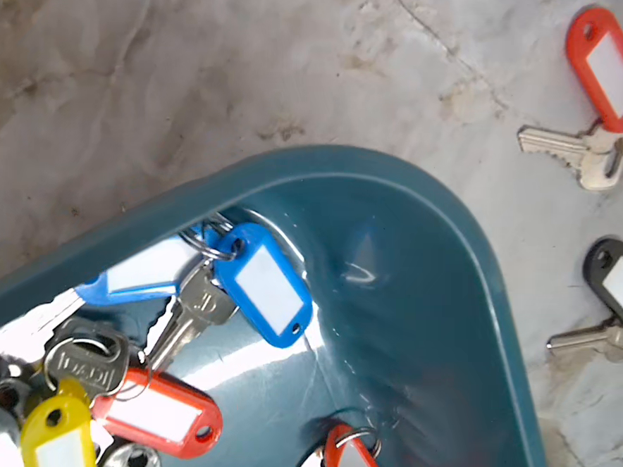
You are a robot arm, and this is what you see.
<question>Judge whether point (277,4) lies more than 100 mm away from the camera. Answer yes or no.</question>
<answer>yes</answer>
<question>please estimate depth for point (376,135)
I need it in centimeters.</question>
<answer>18 cm</answer>
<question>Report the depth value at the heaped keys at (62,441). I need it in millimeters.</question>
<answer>125 mm</answer>
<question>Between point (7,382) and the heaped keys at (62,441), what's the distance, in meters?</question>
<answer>0.02 m</answer>
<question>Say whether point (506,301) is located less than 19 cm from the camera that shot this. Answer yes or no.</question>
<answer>yes</answer>
